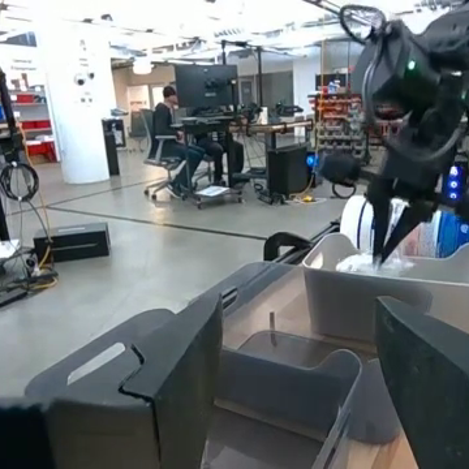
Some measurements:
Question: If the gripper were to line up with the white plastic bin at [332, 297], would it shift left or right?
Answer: right

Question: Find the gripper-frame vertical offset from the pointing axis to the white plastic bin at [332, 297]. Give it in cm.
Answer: 12.2 centimeters down

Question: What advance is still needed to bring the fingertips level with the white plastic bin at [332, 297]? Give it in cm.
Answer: about 23.9 centimeters

